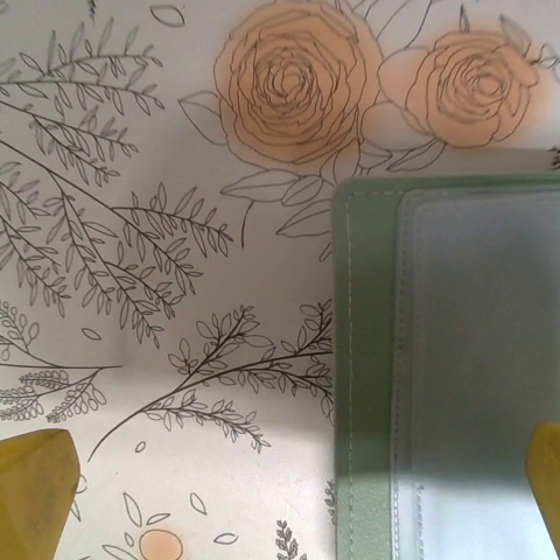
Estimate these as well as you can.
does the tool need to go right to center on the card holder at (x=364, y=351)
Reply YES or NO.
YES

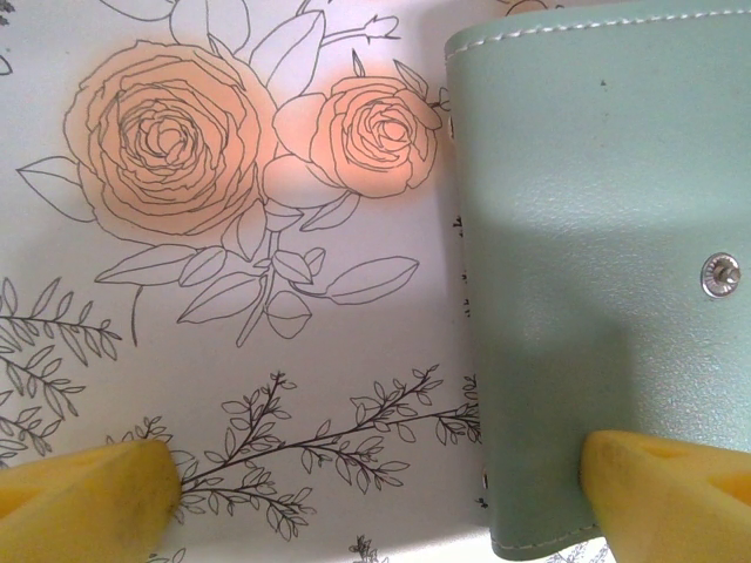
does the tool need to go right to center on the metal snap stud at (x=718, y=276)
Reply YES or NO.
YES

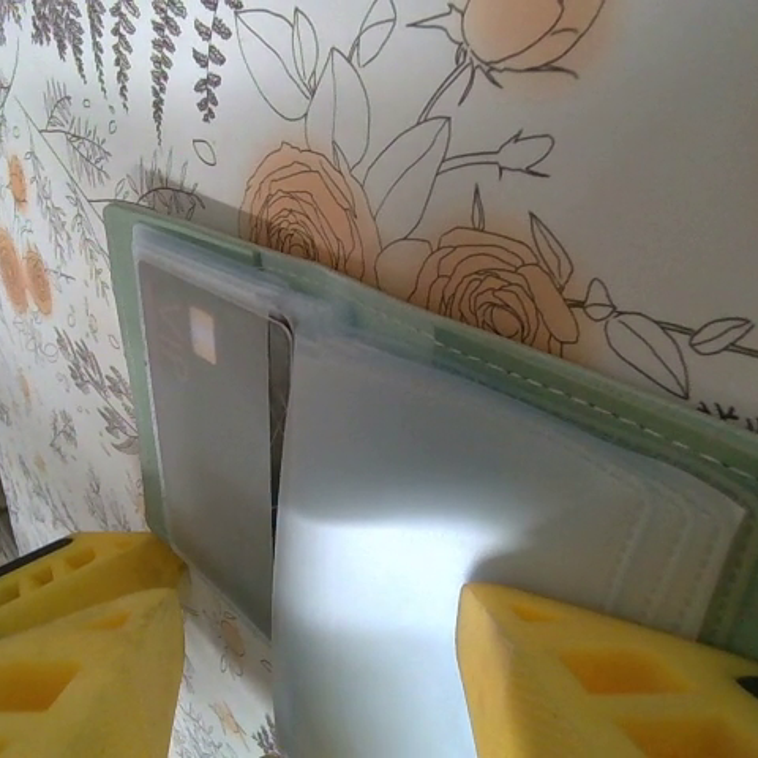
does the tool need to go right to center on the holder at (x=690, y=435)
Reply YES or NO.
YES

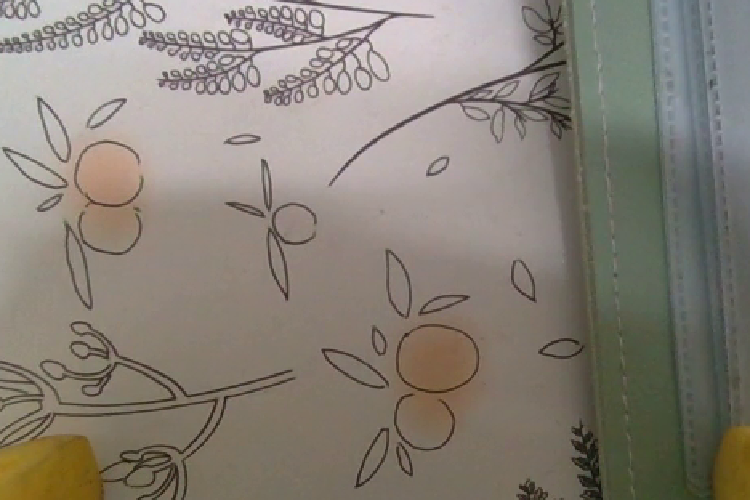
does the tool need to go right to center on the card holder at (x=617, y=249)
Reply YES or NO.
YES

